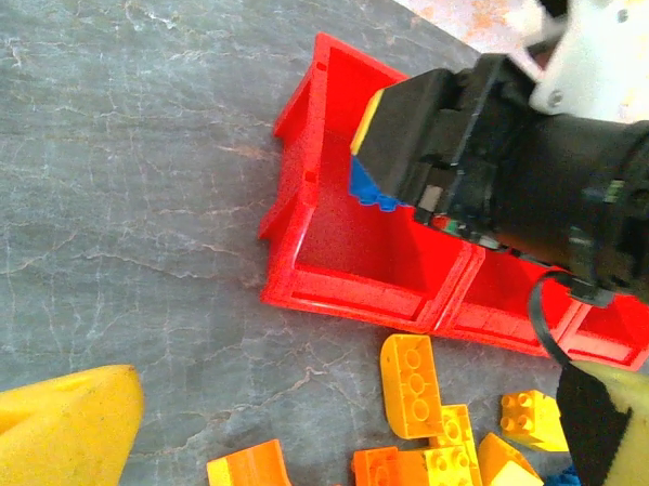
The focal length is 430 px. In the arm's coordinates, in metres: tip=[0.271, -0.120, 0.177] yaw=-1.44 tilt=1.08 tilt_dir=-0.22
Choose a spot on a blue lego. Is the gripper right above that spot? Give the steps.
Blue lego: pixel (362, 187)
Going straight down, the gripper lands at: (178, 434)
Offset right in the image ≈ 0.068 m
Offset up in the image ≈ 0.131 m
Image right, in the arm's axes = (cos(yaw), sin(yaw)) = (cos(-1.44), sin(-1.44)) = (0.130, -0.991)
Image up, in the arm's axes = (-sin(yaw), cos(yaw)) = (0.991, 0.130)
Move = offset right · image right + offset up · image up = 0.068 · (0.130, -0.991) + 0.131 · (0.991, 0.130) = (0.139, -0.050) m
Target = tip + move = (0.271, -0.120) + (0.139, -0.050) = (0.410, -0.170) m
Distance to move = √(0.139² + (-0.050)²) = 0.148 m
Lined up (within 0.02 m)? 0.148 ≥ 0.02, so no
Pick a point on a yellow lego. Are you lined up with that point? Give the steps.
Yellow lego: pixel (531, 416)
Going straight down, the gripper lands at: (178, 434)
Offset right in the image ≈ 0.237 m
Offset up in the image ≈ 0.017 m
Image right, in the arm's axes = (cos(yaw), sin(yaw)) = (cos(-1.44), sin(-1.44)) = (0.130, -0.991)
Image up, in the arm's axes = (-sin(yaw), cos(yaw)) = (0.991, 0.130)
Move = offset right · image right + offset up · image up = 0.237 · (0.130, -0.991) + 0.017 · (0.991, 0.130) = (0.048, -0.233) m
Target = tip + move = (0.271, -0.120) + (0.048, -0.233) = (0.319, -0.353) m
Distance to move = √(0.048² + (-0.233)²) = 0.238 m
Lined up (within 0.02 m)? 0.238 ≥ 0.02, so no
